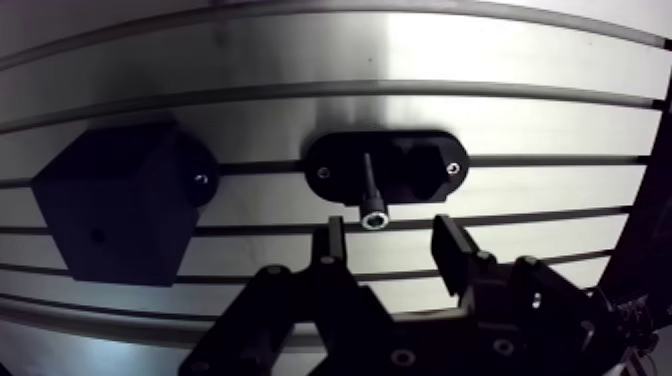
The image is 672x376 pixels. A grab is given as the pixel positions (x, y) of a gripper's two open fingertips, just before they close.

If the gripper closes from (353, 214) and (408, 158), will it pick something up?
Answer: Yes

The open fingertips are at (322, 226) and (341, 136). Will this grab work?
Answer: No

